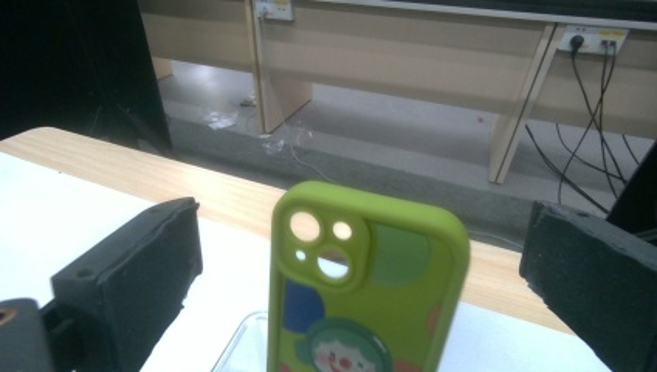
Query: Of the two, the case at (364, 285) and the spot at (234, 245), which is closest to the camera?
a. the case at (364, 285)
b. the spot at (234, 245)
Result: a
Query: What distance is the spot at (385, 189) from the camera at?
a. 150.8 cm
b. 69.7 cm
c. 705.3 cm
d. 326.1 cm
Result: a
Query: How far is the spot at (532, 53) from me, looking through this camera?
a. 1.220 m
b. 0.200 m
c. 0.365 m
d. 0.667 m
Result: a
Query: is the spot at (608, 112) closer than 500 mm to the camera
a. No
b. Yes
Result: a
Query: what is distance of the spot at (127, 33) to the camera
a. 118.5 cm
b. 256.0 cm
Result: a
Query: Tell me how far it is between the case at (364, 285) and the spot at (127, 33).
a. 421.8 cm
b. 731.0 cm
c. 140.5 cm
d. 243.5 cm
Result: c
